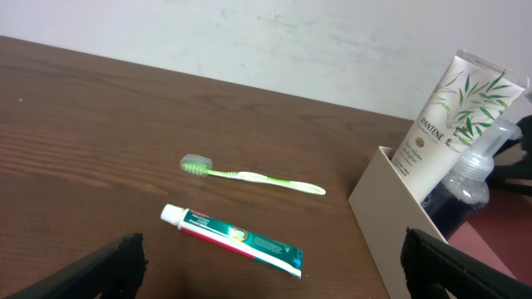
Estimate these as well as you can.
Operator: How far is the tube at (267, 250) from my fingertips? Answer in centimeters.
Robot: Around 17.5 cm
Operator: What lateral offset separates the slim green-and-white toothbrush at (196, 164) from the gripper's fingertips? Answer in centimeters.
Robot: 8.9 cm left
Operator: Should the TCP slide left or right to align with the bottle at (459, 198)?
Robot: Right
